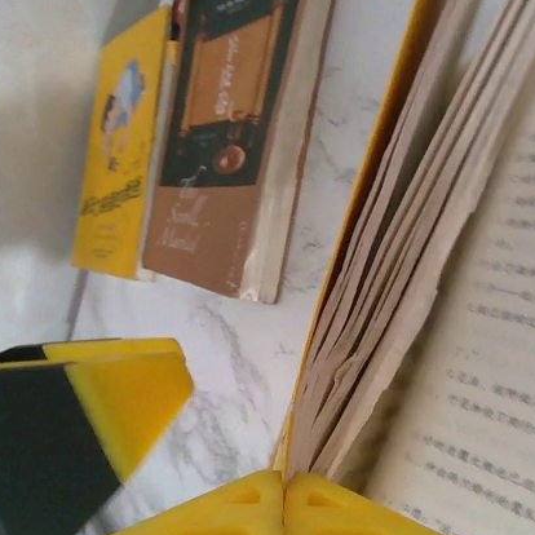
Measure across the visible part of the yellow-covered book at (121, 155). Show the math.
Physical size: about 20.9 cm
Endpoints: (108, 272), (136, 23)
Apparent size = sqrt((136 - 108)^2 + (272 - 23)^2) = 251 px
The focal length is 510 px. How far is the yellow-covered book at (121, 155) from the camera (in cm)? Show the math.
Distance from the camera = focal length * physical size / apparent size = 510 * 20.9 / 251 = 42.5 cm
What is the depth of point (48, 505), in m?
0.128
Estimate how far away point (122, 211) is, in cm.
42.0
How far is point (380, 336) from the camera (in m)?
0.231
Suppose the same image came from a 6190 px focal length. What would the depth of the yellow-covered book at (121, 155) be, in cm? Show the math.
Distance from the camera = focal length * physical size / apparent size = 6190 * 20.9 / 251 = 515.4 cm
